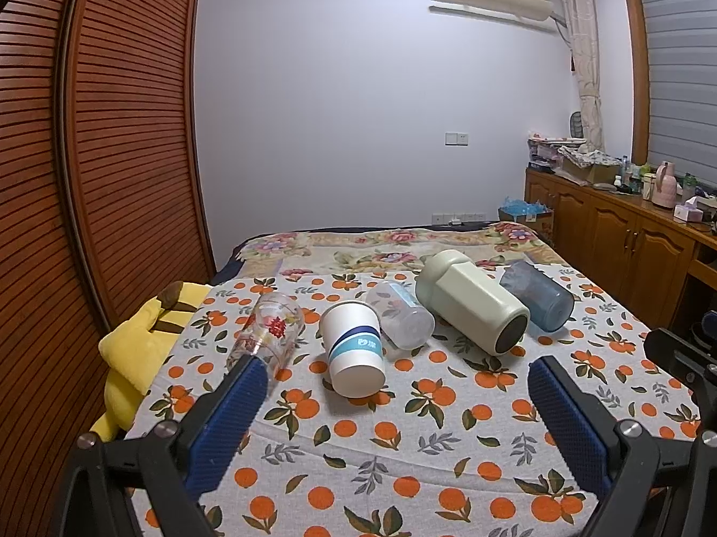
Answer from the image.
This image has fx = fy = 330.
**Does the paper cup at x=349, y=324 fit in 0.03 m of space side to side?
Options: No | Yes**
No

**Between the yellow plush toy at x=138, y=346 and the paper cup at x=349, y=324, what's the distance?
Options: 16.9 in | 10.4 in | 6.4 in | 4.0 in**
16.9 in

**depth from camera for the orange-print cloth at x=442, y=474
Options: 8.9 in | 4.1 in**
8.9 in

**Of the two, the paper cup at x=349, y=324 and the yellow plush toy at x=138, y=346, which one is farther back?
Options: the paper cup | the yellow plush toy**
the yellow plush toy

